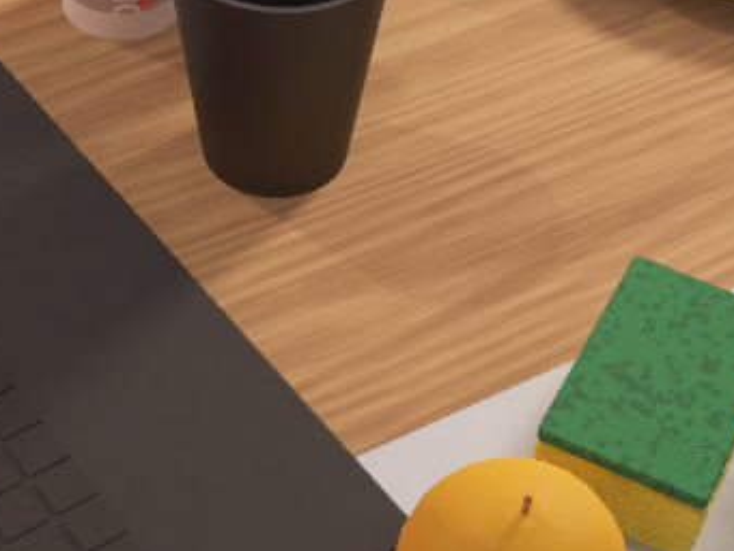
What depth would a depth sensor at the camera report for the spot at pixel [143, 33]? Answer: 75.8 cm.
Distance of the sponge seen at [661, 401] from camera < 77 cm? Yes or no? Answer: Yes.
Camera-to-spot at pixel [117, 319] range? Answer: 63.2 cm.
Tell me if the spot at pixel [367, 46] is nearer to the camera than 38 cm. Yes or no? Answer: No.
